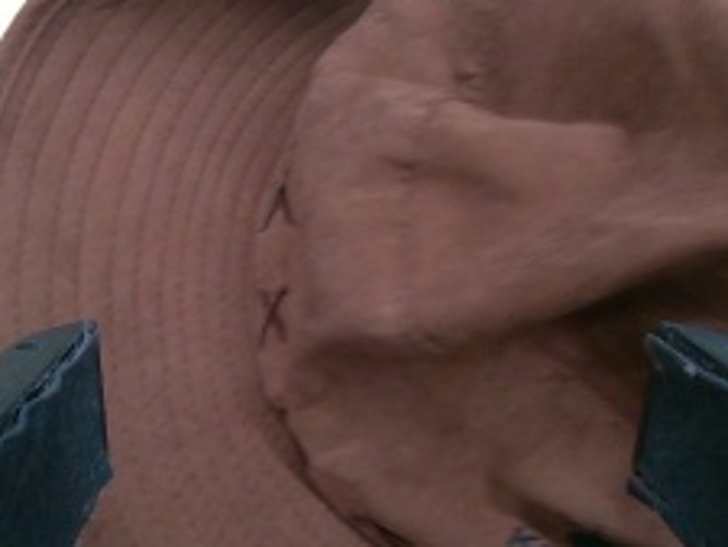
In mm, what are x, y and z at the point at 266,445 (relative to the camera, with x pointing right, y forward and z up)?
(-29, 202, -50)

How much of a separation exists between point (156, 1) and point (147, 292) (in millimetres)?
91

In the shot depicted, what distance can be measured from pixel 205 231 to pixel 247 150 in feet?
0.106

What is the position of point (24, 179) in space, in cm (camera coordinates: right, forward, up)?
(-9.7, 19.4, 2.7)

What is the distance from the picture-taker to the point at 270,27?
0.784 ft

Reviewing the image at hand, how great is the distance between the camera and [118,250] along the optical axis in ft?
0.679

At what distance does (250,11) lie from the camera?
0.235 m

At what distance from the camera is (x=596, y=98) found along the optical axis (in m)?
0.176

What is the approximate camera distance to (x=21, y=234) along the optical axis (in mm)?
191

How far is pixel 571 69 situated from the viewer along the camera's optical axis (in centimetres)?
18.0

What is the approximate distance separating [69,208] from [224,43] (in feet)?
0.250

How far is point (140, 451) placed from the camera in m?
0.193

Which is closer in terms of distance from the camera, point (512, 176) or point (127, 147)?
point (512, 176)

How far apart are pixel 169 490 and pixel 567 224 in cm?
12.6

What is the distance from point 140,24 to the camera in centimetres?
21.8

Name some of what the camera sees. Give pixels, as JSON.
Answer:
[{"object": "hat", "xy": [529, 250]}]
